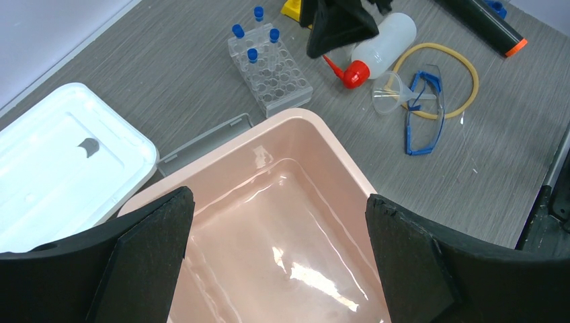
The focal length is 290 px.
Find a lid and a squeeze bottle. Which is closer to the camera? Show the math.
Lid: pixel (78, 158), depth ≈ 37.8 cm
Squeeze bottle: pixel (376, 53), depth ≈ 43.2 cm
Comparison: 37.8 < 43.2
Closer: lid
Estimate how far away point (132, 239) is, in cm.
8.8
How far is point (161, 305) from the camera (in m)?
0.11
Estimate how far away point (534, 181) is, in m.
0.44
